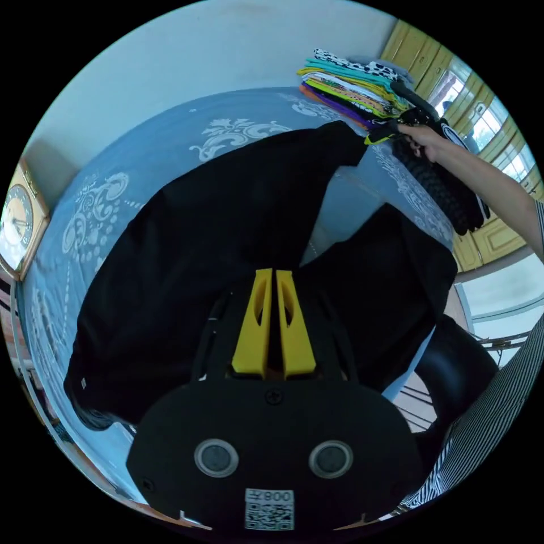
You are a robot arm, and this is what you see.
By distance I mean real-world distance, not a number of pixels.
- For the log: distance between the point at [177, 222] and the point at [292, 191]?
- ~22.1 cm
- How far into the scene is the point at [328, 207], counting from the camera?
- ~30.3 cm
- The point at [352, 234] vs the point at [177, 222]: is the first one nearer the camera?
- no
- Depth ordering question: the point at [292, 191] in front of the point at [263, 390] relative to the camera?
- no
- How far away does the point at [248, 201] sit from the point where this was shot?
- ~25.8 cm
- Give me the range from the camera to the point at [162, 222].
- ~23.5 cm
